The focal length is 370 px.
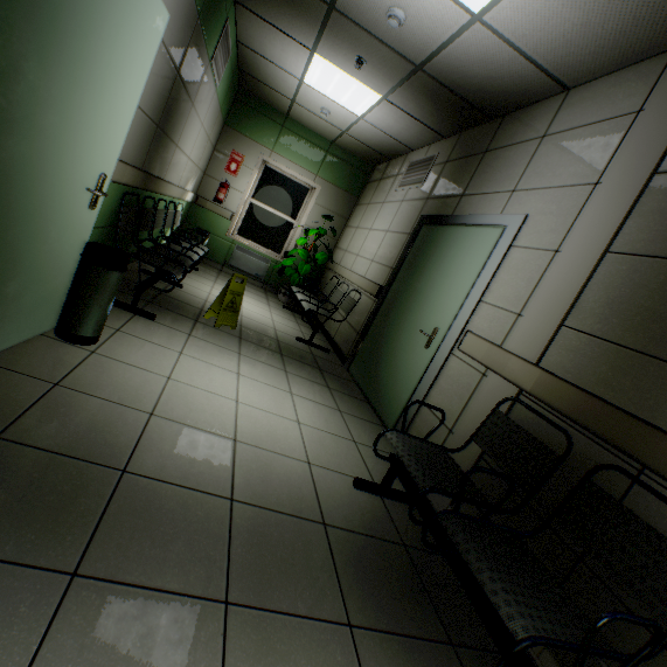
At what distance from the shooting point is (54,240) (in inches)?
75.5

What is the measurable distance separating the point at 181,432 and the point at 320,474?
88cm

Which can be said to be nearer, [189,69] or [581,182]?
[581,182]

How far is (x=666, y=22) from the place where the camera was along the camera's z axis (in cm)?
221

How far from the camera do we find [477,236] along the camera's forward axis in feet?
11.3

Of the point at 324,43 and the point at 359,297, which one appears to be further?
the point at 359,297

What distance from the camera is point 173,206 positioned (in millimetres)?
5556

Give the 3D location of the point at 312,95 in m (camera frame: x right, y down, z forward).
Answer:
(-0.33, -3.63, 5.53)

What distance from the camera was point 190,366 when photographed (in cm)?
288

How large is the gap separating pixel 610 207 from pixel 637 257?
424 millimetres

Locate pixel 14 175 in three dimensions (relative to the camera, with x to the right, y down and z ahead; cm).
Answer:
(-130, -64, 145)

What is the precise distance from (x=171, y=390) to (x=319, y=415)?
126 centimetres

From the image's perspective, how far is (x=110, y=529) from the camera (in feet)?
4.43

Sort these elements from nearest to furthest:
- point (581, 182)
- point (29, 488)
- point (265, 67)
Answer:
point (29, 488), point (581, 182), point (265, 67)

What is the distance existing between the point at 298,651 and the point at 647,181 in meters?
2.85

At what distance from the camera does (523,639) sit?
1.20 meters

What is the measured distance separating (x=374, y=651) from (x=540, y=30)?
3.77 metres

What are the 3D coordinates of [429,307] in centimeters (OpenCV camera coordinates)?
(93, -26, 372)

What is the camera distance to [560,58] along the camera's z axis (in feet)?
9.21

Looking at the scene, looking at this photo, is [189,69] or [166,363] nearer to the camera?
[166,363]

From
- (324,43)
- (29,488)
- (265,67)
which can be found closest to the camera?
(29,488)

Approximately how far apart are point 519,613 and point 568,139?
313 cm

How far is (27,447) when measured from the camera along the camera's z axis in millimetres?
1487
